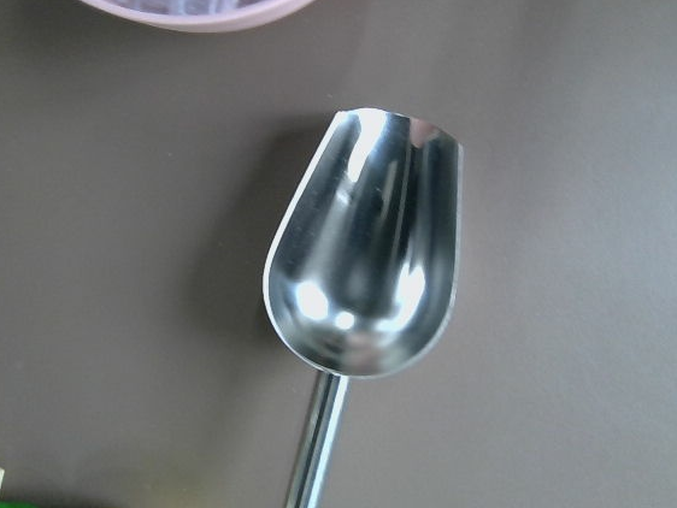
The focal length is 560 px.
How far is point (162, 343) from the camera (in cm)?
33.6
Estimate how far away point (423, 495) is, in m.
0.332
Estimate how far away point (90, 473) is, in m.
0.343
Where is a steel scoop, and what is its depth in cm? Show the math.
Pixel: (359, 273)
Edge pixels: (269, 313), (444, 325)
Span in the image = sqrt((444 - 269)^2 + (325 - 313)^2) = 175 px
Actual span: about 9.1 cm
Distance from the camera = focal length * actual span / span in the image = 560 * 9.1 / 175 = 29.1 cm
